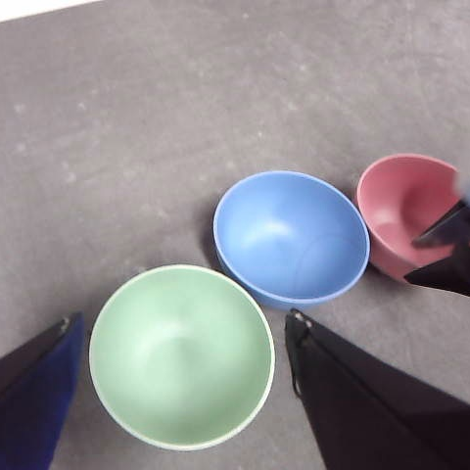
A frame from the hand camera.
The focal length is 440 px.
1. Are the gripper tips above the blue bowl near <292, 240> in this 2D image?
No.
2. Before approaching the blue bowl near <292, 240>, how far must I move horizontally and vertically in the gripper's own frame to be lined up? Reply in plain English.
The sideways and vertical offset from the gripper's axis to the blue bowl near <292, 240> is 11.8 cm to the right and 10.7 cm down.
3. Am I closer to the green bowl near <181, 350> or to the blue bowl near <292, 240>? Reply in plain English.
That's the green bowl.
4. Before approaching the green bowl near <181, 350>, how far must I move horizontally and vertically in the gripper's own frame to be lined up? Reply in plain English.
Shift 0.4 cm to the left and 18.2 cm down.
